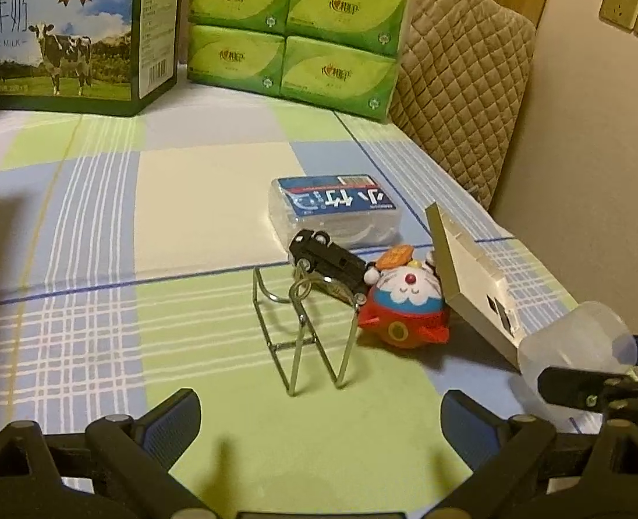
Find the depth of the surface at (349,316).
10.2 in
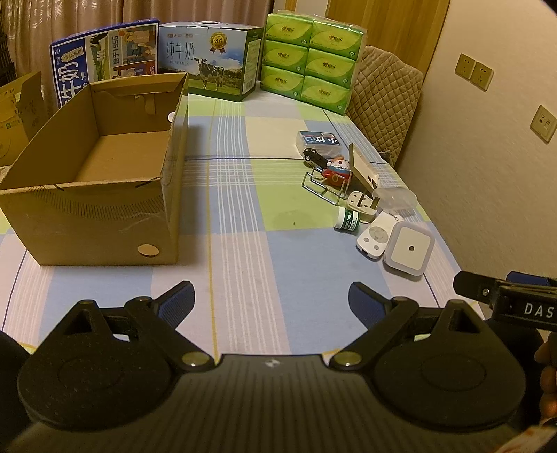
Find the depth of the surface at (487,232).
26.2 in
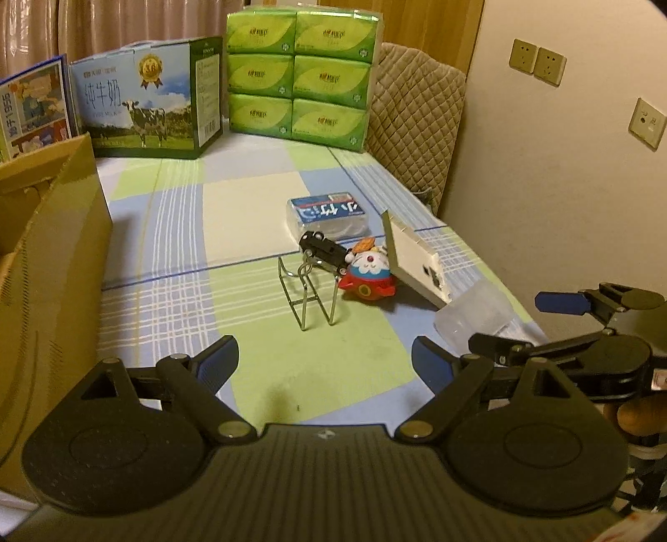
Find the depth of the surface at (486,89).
28.1 in
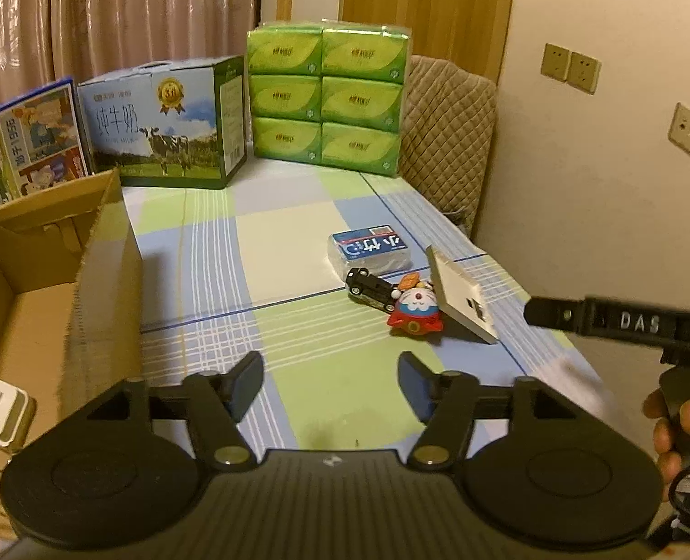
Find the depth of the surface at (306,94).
19.6 in
